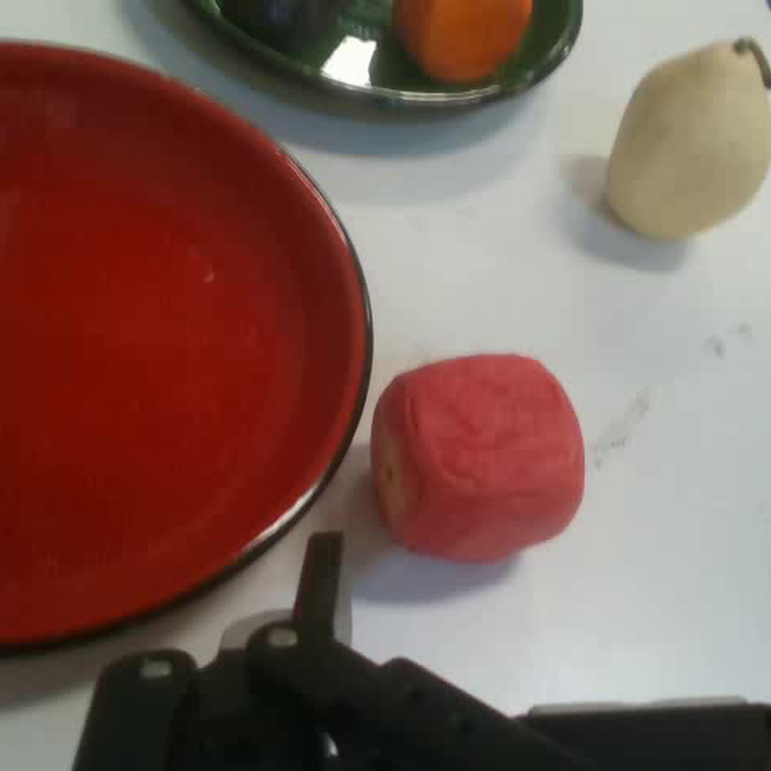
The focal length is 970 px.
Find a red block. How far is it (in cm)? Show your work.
Pixel: (481, 455)
Edges: (371, 458), (583, 458)
Size in the image = 583 - 371 = 212 px
Physical size ≈ 7.0 cm
Depth = focal length × physical size / size in the image = 970 × 7.0 / 212 = 32.0 cm
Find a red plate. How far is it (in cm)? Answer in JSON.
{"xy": [74, 322], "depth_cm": 35.4}
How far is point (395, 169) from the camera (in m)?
0.45
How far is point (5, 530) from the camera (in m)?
0.30
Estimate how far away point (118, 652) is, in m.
0.30
